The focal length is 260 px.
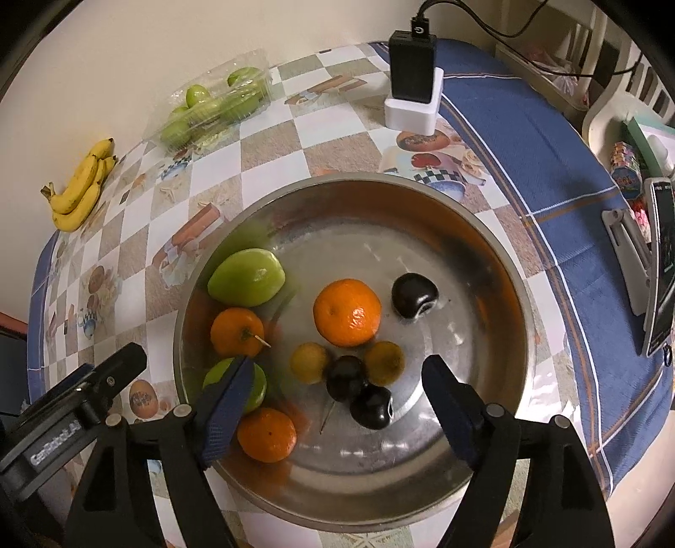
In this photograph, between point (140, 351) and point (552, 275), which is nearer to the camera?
point (140, 351)

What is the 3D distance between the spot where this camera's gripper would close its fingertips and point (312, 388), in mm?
47

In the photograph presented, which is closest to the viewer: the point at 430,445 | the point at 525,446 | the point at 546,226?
the point at 525,446

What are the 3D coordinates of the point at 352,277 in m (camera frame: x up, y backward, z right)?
(0.009, -0.177, 0.011)

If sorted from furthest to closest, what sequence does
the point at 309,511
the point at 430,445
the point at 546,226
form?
the point at 546,226, the point at 430,445, the point at 309,511

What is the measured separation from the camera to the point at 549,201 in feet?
0.535

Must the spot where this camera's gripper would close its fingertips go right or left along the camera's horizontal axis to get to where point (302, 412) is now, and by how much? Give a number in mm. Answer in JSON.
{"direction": "left", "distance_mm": 24}

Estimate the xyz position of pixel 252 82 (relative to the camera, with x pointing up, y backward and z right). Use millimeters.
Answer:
(234, -211, -94)

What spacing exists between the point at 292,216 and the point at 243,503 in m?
0.230

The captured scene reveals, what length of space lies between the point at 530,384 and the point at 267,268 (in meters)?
0.175

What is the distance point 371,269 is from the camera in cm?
17.6

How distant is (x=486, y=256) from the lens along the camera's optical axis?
0.457 ft

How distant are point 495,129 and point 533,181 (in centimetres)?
7.2

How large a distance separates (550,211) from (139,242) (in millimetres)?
427

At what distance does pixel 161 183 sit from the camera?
0.256 metres

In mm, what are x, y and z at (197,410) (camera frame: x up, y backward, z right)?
(-38, -67, -44)

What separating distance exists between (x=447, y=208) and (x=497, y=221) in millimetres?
59

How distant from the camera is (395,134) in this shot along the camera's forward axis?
0.690ft

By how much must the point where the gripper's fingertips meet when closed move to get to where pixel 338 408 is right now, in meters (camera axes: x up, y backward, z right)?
(-0.040, -0.027, 0.000)

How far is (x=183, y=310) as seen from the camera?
16.1 cm

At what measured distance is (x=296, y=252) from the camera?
18.9 centimetres

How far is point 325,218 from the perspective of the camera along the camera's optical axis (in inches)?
7.24

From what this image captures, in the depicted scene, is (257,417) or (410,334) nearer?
(257,417)

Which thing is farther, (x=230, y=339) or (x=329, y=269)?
(x=329, y=269)

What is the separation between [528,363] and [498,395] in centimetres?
2.8

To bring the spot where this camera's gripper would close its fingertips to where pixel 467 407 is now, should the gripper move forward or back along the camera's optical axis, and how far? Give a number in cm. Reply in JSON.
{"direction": "back", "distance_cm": 6.1}

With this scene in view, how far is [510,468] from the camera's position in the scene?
4.1 cm
